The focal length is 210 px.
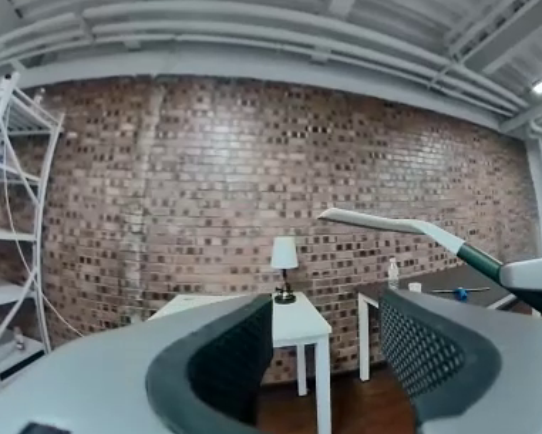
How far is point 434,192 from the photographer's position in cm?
159.5

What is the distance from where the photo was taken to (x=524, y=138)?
1819 mm

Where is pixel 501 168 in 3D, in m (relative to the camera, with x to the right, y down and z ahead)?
(2.928, -0.547, 1.712)

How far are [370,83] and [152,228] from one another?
221.2cm

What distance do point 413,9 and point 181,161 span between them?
2.321 metres

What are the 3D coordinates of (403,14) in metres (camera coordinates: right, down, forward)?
(1.065, -1.798, 1.151)

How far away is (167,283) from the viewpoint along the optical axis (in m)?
1.419

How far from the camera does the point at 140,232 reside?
1441 millimetres

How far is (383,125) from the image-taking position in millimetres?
1627

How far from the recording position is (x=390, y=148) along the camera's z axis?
1.605 m

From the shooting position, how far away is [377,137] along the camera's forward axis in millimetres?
1610

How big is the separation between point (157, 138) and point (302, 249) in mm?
1318

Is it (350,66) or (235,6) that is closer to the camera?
(235,6)

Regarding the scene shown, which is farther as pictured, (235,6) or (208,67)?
(208,67)

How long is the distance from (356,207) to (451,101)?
1972 millimetres

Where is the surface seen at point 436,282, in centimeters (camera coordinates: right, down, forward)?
(115.3, 52.2, 124.5)

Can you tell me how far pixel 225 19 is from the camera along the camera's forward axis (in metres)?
1.409

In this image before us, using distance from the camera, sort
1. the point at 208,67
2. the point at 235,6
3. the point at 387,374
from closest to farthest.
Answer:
the point at 235,6 < the point at 387,374 < the point at 208,67

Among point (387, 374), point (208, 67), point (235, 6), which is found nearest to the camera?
point (235, 6)

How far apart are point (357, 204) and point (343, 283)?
23.96 inches

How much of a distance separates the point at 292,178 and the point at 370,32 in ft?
4.179

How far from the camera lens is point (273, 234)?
1486mm
